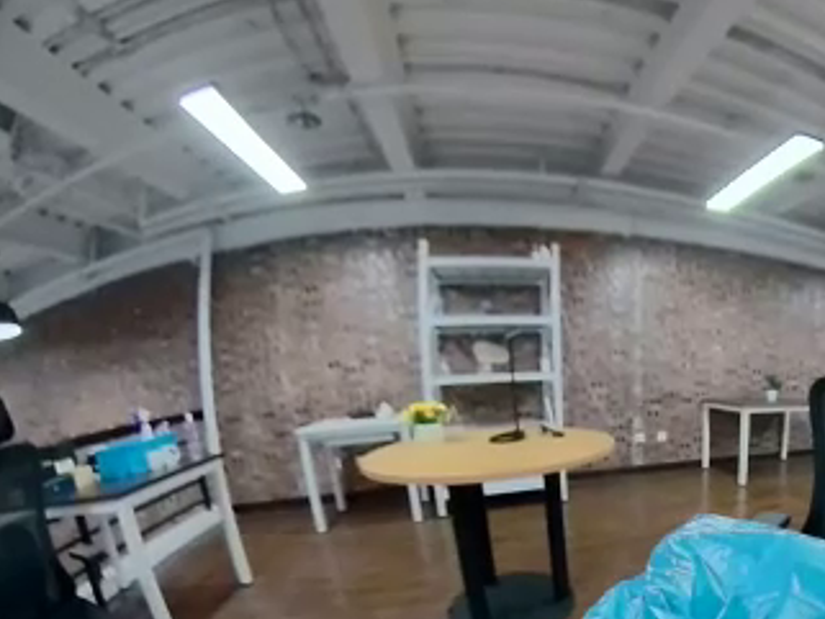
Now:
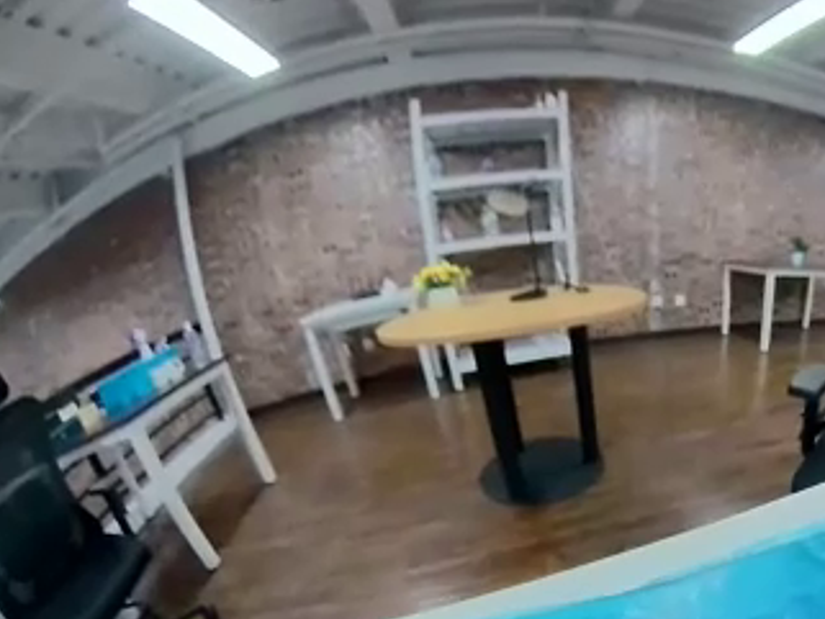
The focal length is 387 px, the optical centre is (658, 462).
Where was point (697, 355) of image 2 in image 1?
[678, 489]
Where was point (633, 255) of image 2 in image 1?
[618, 394]
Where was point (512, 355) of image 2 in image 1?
[492, 489]
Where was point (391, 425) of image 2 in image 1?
[372, 543]
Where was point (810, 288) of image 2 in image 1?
[786, 422]
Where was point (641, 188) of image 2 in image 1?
[625, 333]
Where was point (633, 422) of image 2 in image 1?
[607, 559]
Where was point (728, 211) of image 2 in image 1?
[706, 354]
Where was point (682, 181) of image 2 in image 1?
[663, 326]
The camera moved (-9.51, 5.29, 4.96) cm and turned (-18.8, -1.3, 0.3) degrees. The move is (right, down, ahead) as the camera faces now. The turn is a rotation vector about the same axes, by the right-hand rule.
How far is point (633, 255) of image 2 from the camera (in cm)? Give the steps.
In image 1: (618, 394)
Lens distortion: too large to triangulate
Depth ≈ 326.6 cm
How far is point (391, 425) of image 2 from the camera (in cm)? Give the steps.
In image 1: (372, 543)
Lens distortion: too large to triangulate
Depth ≈ 222.0 cm
